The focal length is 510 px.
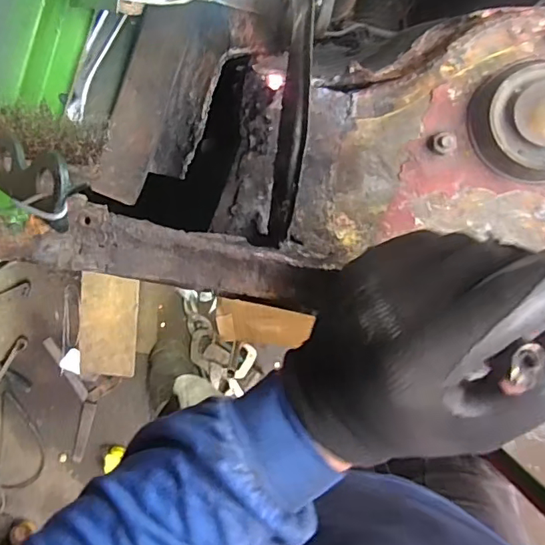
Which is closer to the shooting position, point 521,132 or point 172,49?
point 521,132

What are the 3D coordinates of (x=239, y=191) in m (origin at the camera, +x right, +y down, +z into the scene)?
(-0.028, -0.062, 0.380)

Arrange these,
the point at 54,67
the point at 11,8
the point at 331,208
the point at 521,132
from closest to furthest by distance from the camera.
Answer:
1. the point at 11,8
2. the point at 54,67
3. the point at 521,132
4. the point at 331,208

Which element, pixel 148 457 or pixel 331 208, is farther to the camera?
pixel 331 208

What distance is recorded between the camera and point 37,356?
1319mm

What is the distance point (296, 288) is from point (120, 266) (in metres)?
0.11

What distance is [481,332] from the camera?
216 mm

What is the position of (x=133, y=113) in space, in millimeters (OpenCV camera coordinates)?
(-112, -127, 384)

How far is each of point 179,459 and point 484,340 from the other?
171 millimetres

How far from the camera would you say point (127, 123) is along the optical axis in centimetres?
38.6

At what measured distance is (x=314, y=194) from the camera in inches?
14.67

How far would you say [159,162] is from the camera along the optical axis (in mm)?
409

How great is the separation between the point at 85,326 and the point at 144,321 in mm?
255

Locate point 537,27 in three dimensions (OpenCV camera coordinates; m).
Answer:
(0.164, -0.158, 0.344)

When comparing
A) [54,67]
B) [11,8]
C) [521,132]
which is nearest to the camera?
[11,8]

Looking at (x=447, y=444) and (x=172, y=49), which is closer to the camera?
(x=447, y=444)

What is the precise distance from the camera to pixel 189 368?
1304 millimetres

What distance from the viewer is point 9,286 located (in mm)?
1275

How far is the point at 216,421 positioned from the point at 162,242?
0.11m

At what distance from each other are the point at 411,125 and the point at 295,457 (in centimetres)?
22.8

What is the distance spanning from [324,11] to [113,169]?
21.4 cm

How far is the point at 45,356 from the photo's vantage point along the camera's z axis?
4.348 feet

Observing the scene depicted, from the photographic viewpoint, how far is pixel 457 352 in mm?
219
